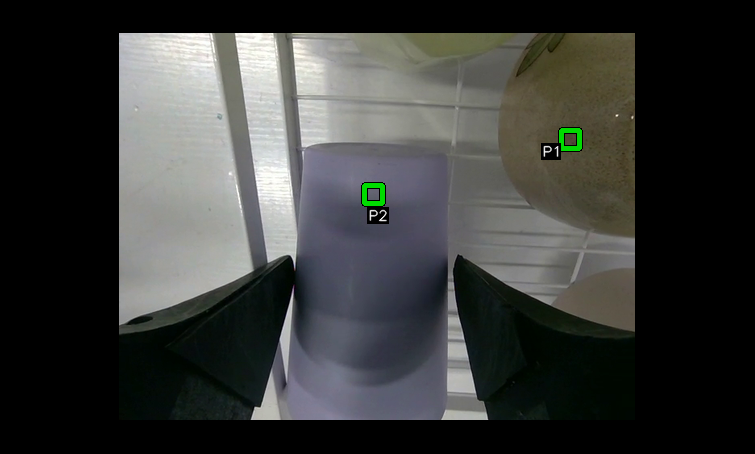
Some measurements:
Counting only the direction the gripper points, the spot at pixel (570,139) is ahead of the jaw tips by 2 cm.
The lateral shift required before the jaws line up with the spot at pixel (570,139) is 8 cm right.
